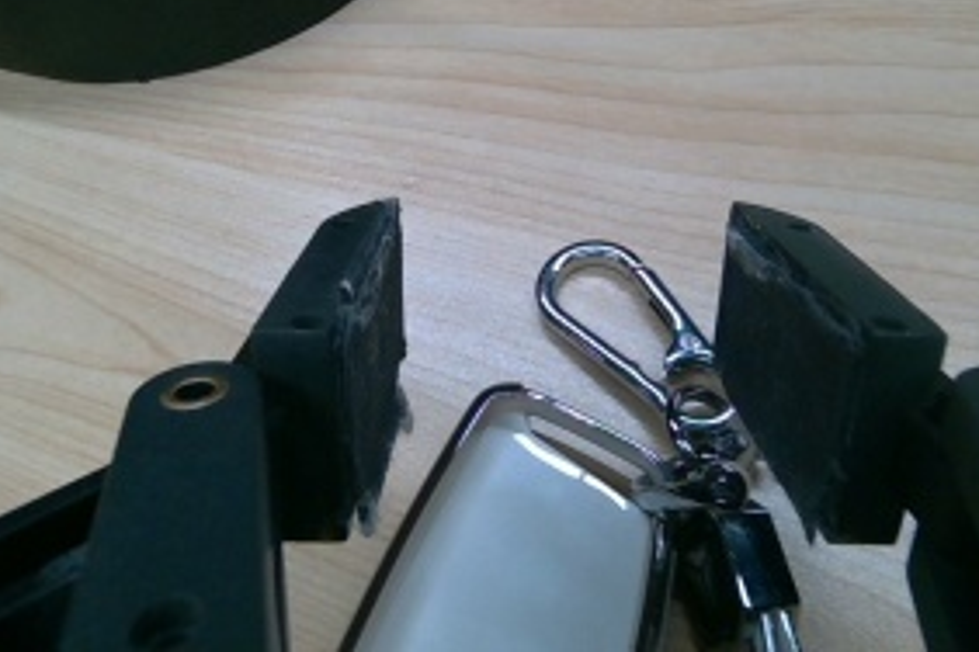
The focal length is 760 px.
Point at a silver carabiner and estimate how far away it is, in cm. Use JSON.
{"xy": [706, 428], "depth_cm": 11.1}
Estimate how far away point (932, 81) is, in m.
0.171
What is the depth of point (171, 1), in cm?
18.0
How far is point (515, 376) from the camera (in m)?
0.138
